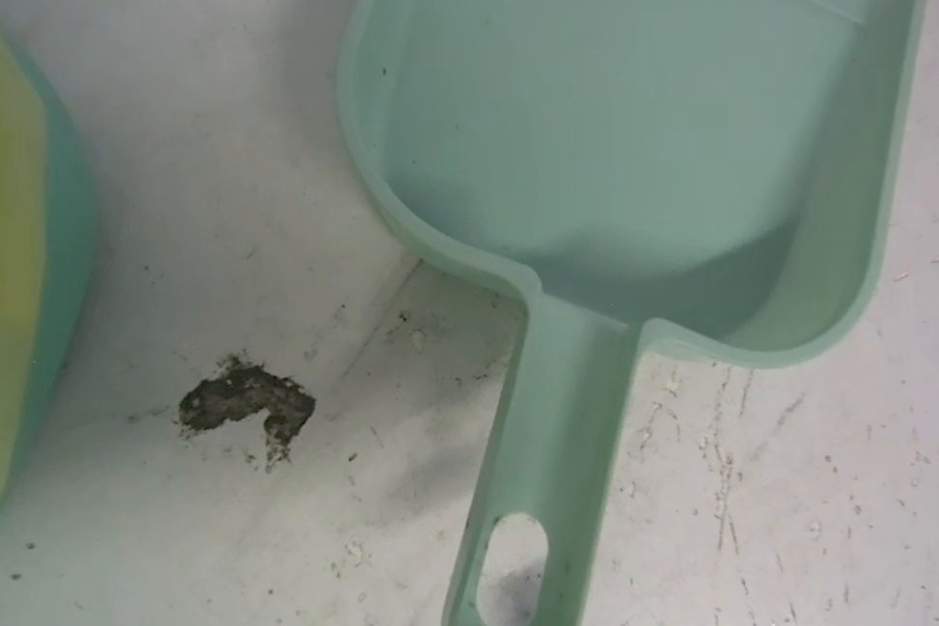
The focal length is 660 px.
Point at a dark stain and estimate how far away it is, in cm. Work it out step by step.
Location: (242, 393)
Edge pixels: (197, 386), (298, 433)
Apparent size = √((298 - 197)² + (433 - 386)²) = 111 px
True size ≈ 2.7 cm
Distance = focal length × true size / apparent size = 660 × 2.7 / 111 = 16.1 cm
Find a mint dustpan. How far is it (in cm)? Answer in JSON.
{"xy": [624, 82], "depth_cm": 18.3}
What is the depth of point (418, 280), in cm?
17.3
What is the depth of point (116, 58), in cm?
16.3
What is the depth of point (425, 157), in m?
0.174
